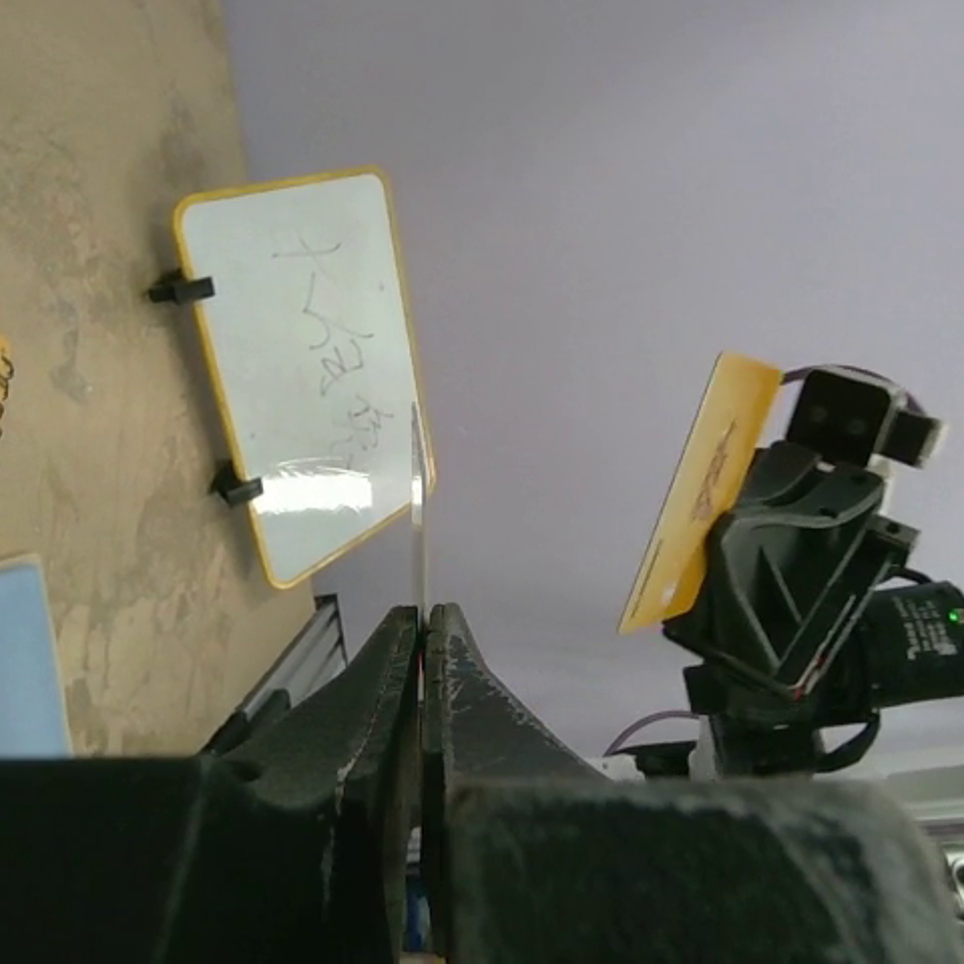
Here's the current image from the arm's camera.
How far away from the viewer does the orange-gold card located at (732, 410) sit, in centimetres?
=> 22
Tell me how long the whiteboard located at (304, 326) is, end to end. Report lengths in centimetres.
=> 29
